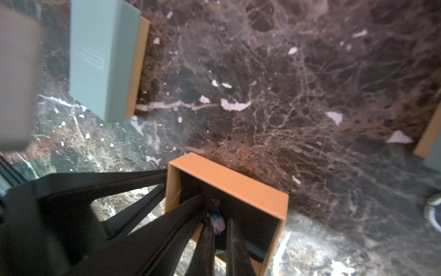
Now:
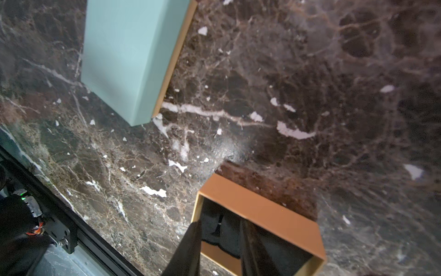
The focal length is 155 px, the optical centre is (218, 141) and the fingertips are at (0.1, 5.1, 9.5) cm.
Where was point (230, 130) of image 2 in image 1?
[187, 116]
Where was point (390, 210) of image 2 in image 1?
[328, 160]
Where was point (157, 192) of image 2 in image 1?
[140, 190]
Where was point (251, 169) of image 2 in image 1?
[209, 148]
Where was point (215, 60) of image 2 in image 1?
[168, 61]
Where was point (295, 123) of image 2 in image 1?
[233, 97]
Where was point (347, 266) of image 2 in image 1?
[310, 231]
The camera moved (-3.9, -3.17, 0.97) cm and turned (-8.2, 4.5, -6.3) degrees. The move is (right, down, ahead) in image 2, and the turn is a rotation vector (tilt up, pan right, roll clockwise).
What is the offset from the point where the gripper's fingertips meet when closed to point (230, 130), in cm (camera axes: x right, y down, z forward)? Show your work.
In image 1: (187, 116)
Lens distortion: small
Without the rotation = (187, 116) rotated by (8.2, -4.5, 6.3) degrees = (177, 88)
Parallax in x = 177 - 230 = -53 px
Pixels from centre = 177 - 218 = -41 px
Depth = (focal length × move right - pixels from centre × move ahead) / parallax = (155 × (-3.9) - (-41) × 0.97) / (-53) = (-604.5 - (-39.77)) / (-53) = -564.73 / (-53) = 10.7 cm
Right of the camera = (x - centre x) × depth / focal length = (230 - 218) × 10.7 / 155 = 0.8 cm
Down from the camera = (y - centre y) × depth / focal length = (130 - 141) × 10.7 / 155 = -0.8 cm
Offset = (right, down, depth) - fingertips = (0.8, -0.8, 10.7) - (0.1, 5.1, 9.5) = (0.7, -5.9, 1.2) cm
Between the fingers? no
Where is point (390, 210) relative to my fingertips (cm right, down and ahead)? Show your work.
In image 1: (328, 160)
Lens distortion: small
Without the rotation = (328, 160) rotated by (8.2, -4.5, 6.3) degrees = (308, 148)
Parallax in x = 308 - 390 = -82 px
Pixels from centre = 308 - 218 = 90 px
Depth = (focal length × move right - pixels from centre × move ahead) / parallax = (155 × (-3.9) - 90 × 0.97) / (-82) = (-604.5 - 87.3) / (-82) = -691.8 / (-82) = 8.4 cm
Right of the camera ≈ 9.4 cm
Down from the camera ≈ 3.5 cm
Offset = (right, down, depth) - fingertips = (9.4, 3.5, 8.4) - (0.1, 5.1, 9.5) = (9.3, -1.6, -1.1) cm
Between the fingers? no
